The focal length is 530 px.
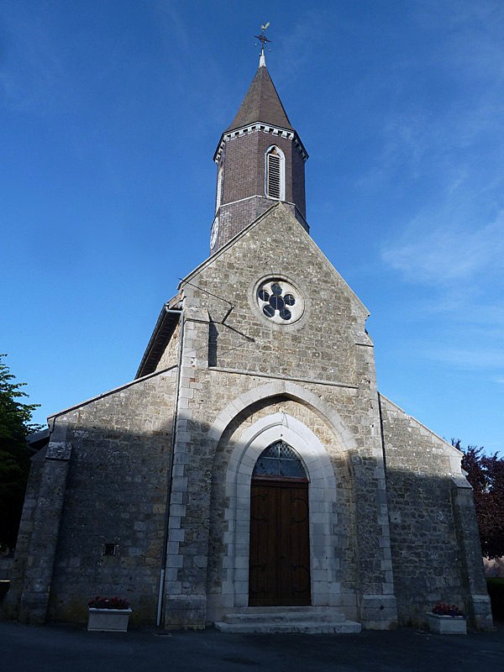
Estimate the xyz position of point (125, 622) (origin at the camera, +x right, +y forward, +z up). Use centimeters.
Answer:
(-236, 988, -535)

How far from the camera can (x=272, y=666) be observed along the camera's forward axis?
7.52 m

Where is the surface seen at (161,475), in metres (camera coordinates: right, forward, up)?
(-2.01, 11.78, -3.09)

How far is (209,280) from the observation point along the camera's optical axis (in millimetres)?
13578

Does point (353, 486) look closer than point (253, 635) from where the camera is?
No

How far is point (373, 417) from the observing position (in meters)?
13.8

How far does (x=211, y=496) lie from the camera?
463 inches

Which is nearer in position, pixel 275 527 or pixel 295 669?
pixel 295 669

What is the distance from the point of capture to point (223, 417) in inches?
486

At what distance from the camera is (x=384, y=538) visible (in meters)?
12.5

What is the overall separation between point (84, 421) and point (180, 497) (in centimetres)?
270

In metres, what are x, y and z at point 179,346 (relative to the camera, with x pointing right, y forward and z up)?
(-1.77, 12.91, -0.26)

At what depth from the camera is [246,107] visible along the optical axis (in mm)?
20891

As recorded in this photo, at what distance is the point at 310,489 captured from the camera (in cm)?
1279

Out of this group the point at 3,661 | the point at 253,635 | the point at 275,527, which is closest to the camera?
the point at 3,661

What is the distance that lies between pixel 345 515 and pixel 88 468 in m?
6.09

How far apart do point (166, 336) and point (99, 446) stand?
13.4 ft

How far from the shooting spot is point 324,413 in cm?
1335

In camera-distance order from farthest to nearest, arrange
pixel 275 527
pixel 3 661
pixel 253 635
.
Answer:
pixel 275 527 > pixel 253 635 > pixel 3 661

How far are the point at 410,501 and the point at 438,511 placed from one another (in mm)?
803

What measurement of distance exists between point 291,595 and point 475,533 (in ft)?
16.4

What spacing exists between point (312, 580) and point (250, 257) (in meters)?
8.13
